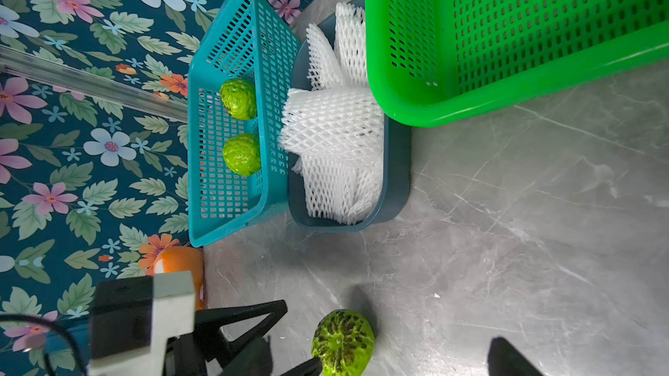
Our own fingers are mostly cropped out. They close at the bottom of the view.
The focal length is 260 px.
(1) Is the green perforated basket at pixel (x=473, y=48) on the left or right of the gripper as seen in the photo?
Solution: Right, I think.
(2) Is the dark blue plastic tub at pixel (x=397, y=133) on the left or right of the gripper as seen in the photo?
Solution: Right, I think.
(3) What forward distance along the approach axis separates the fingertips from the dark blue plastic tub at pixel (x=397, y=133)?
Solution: About 8.2in.
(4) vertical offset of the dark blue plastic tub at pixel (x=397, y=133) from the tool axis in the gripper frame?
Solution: It's 1.3in up in the gripper's frame.
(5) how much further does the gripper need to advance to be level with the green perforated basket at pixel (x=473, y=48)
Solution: Roughly 9.5in.
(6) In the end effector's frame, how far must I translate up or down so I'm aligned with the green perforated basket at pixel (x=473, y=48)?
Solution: The gripper should go 4.2in up.
